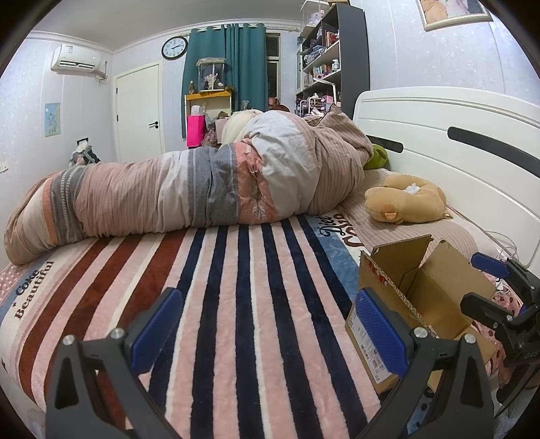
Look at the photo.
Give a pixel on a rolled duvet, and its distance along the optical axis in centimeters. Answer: (x=189, y=192), 55.9 cm
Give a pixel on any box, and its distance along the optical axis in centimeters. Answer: (x=422, y=297), 28.1 cm
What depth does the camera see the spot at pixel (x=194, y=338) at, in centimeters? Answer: 30.5 cm.
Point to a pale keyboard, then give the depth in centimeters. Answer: I don't see a pale keyboard.
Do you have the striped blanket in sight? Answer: Yes.
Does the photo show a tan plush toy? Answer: Yes.
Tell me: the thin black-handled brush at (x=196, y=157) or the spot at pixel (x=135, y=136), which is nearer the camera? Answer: I can't see the thin black-handled brush here.
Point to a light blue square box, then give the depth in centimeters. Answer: I'd need a view that shows the light blue square box, and this one doesn't.
